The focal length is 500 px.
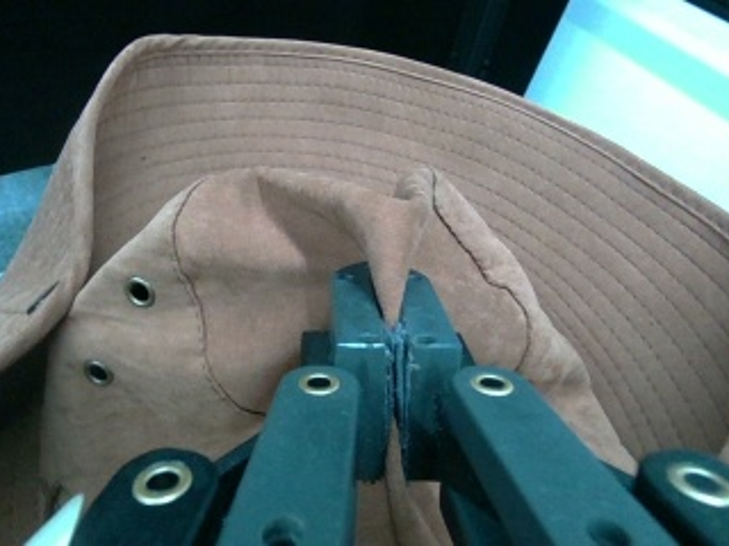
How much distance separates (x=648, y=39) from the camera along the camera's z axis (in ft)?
3.965

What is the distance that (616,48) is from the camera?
4.158ft

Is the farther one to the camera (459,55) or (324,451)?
(459,55)

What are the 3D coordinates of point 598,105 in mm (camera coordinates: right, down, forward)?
(627, -452, 1371)

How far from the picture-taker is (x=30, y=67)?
98.8 cm

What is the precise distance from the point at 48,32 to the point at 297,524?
1.217 metres

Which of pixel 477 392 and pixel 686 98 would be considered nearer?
pixel 477 392

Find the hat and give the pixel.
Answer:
(226, 260)

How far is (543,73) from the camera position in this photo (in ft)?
4.730

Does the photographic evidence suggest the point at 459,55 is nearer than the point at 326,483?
No

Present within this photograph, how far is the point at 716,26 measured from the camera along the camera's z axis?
1.112 meters

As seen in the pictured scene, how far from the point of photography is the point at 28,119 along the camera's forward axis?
1.075m

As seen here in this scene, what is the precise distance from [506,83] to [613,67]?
26.6cm

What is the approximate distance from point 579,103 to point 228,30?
37.58 inches

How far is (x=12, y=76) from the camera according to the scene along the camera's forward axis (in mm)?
983

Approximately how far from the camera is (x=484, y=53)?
4.219 ft

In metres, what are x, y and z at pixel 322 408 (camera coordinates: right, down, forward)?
(-0.006, 0.018, 0.067)

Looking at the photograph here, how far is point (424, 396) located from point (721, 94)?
1399 millimetres
